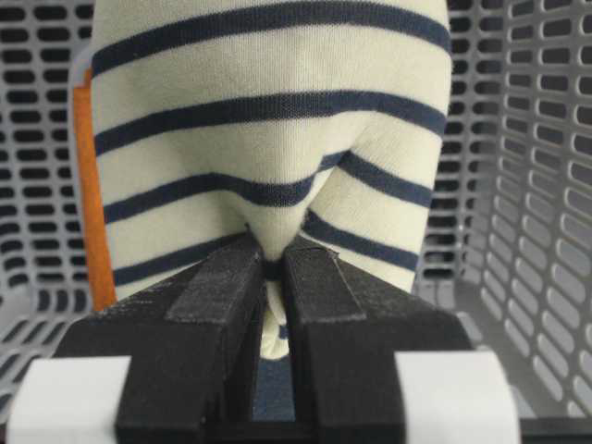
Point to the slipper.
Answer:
(267, 139)

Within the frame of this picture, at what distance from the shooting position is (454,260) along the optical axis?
16.80 inches

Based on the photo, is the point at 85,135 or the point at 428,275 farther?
the point at 428,275

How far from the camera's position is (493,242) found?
40.1 centimetres

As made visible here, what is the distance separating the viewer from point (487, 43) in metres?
0.39

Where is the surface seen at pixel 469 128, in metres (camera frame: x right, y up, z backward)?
(0.125, 0.061, -0.400)

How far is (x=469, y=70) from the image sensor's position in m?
0.39

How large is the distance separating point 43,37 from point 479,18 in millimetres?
278

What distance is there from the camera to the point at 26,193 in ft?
1.32

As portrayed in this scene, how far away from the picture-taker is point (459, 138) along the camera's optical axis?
40.2 centimetres

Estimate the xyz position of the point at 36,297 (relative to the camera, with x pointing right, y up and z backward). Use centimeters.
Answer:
(-18.1, -5.8, -42.7)

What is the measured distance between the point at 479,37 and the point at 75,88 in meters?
0.25

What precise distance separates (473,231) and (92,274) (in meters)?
0.26

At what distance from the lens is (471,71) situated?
391 mm

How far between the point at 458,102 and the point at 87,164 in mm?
246

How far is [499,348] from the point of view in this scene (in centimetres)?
37.3
